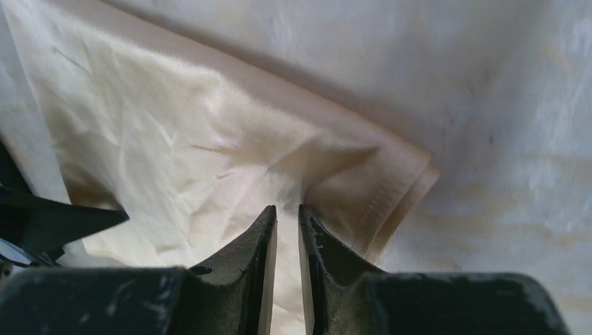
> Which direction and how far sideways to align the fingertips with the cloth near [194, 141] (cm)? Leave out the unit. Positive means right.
-5.2
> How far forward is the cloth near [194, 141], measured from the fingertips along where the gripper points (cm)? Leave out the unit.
3.8
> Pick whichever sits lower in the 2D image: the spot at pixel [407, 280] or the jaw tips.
the spot at pixel [407, 280]
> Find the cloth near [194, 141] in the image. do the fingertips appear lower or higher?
lower
